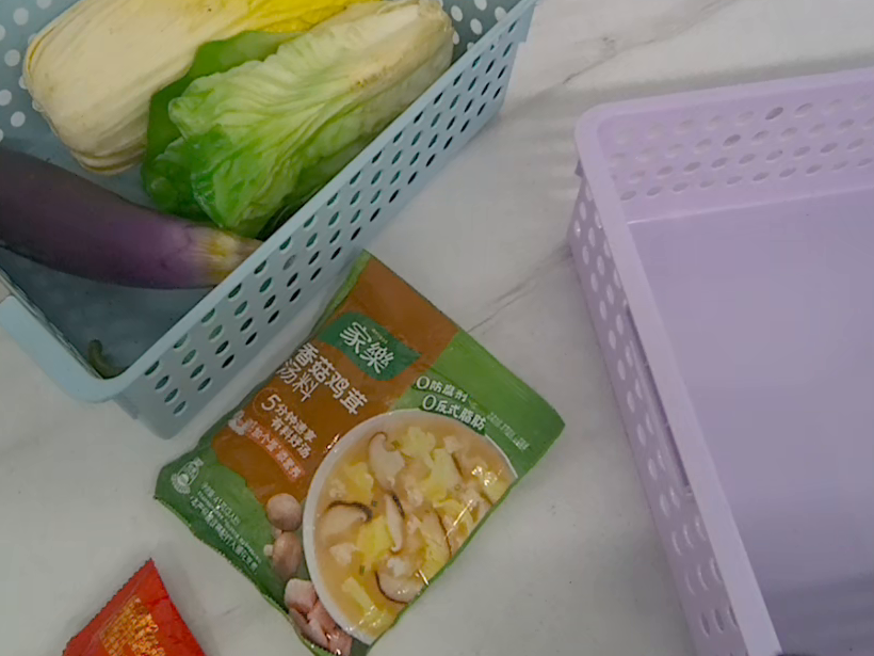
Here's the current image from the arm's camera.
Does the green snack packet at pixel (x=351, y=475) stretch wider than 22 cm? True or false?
False
